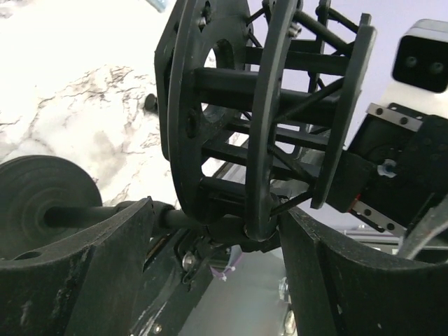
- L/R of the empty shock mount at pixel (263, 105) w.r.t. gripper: right
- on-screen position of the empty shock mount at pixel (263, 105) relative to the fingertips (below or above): above
